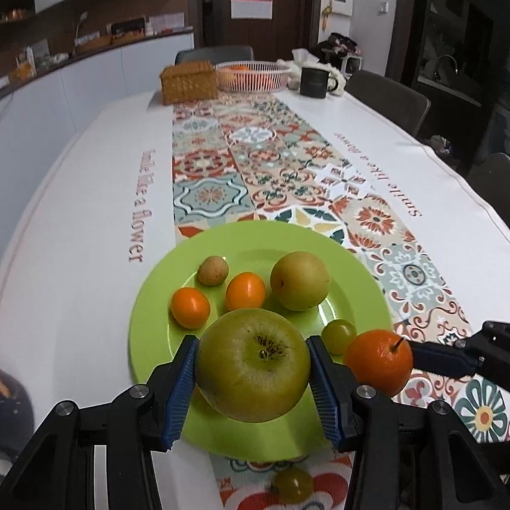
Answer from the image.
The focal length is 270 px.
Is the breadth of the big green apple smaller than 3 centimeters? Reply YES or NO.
NO
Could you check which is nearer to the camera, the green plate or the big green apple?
big green apple
